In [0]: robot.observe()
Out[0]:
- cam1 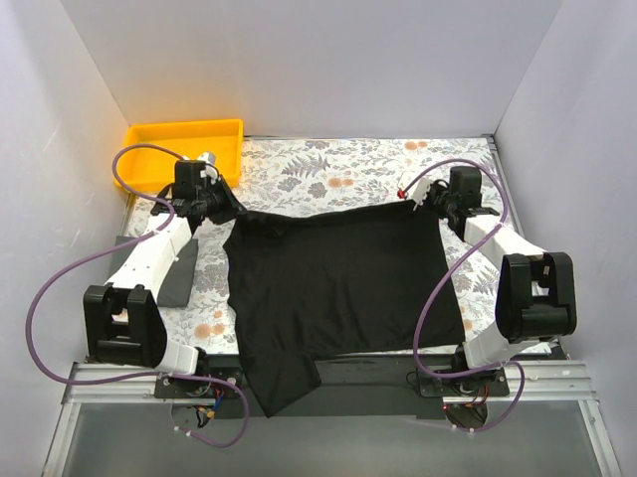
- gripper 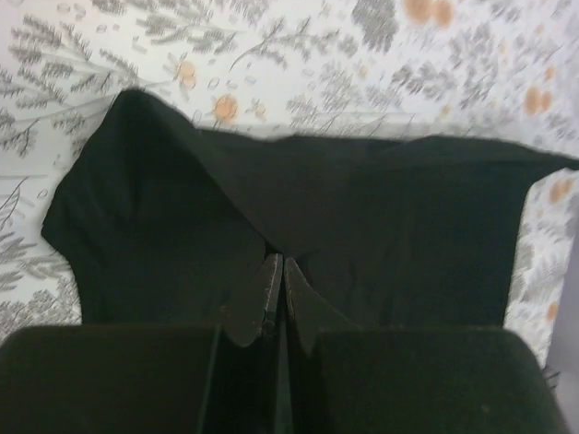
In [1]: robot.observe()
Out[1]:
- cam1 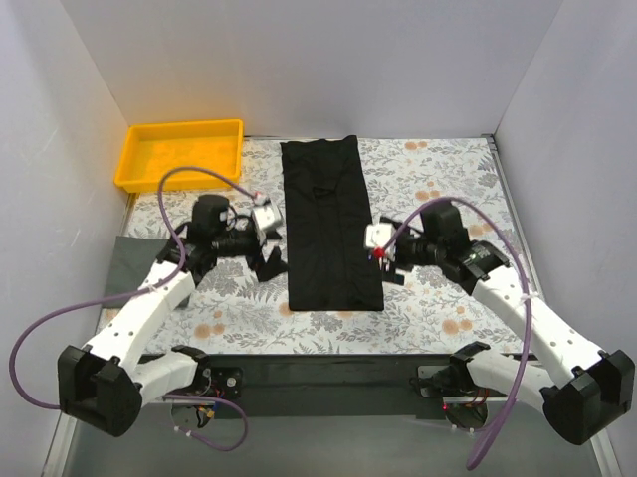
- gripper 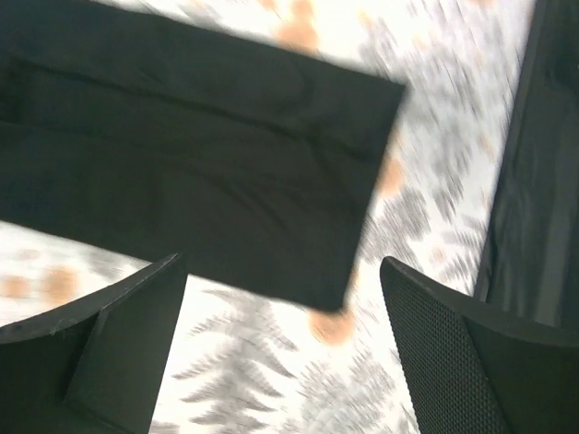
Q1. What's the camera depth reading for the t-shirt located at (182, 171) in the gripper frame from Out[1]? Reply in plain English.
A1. The t-shirt located at (182, 171) in the gripper frame from Out[1] sits 33.8 centimetres from the camera.

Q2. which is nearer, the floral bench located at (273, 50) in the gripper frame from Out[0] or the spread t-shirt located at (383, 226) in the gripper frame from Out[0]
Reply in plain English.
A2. Between the floral bench located at (273, 50) in the gripper frame from Out[0] and the spread t-shirt located at (383, 226) in the gripper frame from Out[0], the lens is nearest to the floral bench.

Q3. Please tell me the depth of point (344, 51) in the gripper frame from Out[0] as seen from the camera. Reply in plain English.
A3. Point (344, 51) in the gripper frame from Out[0] is at a depth of 32.6 centimetres.

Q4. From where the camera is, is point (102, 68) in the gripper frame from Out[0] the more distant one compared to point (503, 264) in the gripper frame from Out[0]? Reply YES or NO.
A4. NO.

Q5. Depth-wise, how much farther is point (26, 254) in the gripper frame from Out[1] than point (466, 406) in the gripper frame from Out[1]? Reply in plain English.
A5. The range offset of point (26, 254) in the gripper frame from Out[1] beyond point (466, 406) in the gripper frame from Out[1] is 23.3 centimetres.

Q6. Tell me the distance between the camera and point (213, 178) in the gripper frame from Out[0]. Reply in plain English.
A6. In camera coordinates, point (213, 178) in the gripper frame from Out[0] has a depth of 26.7 centimetres.

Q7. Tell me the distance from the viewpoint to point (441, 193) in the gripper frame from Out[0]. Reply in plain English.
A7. The estimated depth of point (441, 193) in the gripper frame from Out[0] from the camera is 42.3 centimetres.

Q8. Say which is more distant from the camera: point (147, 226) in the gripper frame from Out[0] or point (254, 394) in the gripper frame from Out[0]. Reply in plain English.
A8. In terms of distance to the camera, between point (147, 226) in the gripper frame from Out[0] and point (254, 394) in the gripper frame from Out[0] the larger belongs to point (147, 226) in the gripper frame from Out[0].

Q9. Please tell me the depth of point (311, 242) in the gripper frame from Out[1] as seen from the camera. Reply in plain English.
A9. The camera depth at point (311, 242) in the gripper frame from Out[1] is 33.0 centimetres.

